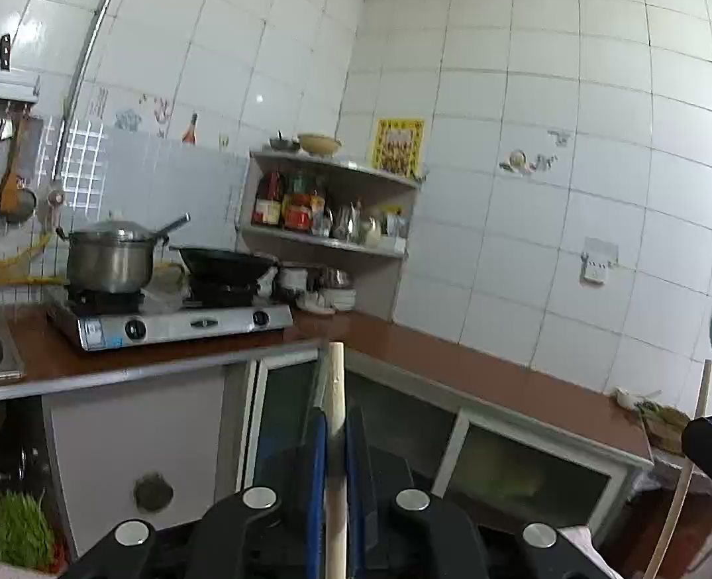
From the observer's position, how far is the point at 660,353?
124.6 cm

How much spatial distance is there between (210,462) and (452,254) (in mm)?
1265

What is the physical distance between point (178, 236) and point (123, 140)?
0.44 metres

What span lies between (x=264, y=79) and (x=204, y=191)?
1.905ft

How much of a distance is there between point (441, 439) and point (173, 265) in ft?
3.66

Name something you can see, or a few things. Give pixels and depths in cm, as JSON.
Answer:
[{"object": "pale wooden chopstick", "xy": [335, 560], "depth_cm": 10.6}]

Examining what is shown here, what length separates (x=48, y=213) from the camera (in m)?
0.98

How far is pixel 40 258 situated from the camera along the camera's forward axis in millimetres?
1016

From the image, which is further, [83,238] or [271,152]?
[271,152]

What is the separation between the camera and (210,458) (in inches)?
45.73

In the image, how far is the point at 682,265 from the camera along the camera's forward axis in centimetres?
120.0

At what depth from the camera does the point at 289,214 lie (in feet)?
5.52

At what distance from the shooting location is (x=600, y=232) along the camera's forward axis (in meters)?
1.39

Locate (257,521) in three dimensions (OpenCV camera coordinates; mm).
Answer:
(-18, 43, 65)

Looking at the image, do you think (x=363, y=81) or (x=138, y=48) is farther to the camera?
(x=363, y=81)

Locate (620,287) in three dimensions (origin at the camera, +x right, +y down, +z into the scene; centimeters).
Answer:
(102.6, -2.5, 135.0)

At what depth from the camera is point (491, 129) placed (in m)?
1.63

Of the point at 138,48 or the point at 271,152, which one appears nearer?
the point at 138,48
